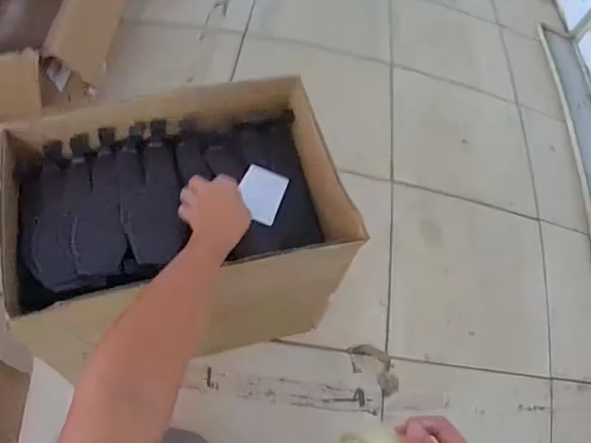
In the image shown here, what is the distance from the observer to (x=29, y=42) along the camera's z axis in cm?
83.5

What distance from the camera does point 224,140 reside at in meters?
0.730

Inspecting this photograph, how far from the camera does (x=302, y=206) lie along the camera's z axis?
717 mm

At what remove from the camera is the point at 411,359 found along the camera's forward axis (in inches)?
35.62

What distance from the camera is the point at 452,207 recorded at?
111.3 centimetres

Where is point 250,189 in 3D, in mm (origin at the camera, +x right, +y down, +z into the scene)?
(-64, -46, 707)

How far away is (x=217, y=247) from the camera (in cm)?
52.3

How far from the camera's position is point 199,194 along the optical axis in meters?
0.622

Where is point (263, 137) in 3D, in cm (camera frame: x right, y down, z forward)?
(-4.8, -12.9, 75.4)

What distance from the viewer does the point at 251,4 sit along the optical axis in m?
1.327

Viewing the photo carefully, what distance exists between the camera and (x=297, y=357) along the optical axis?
87.8 cm
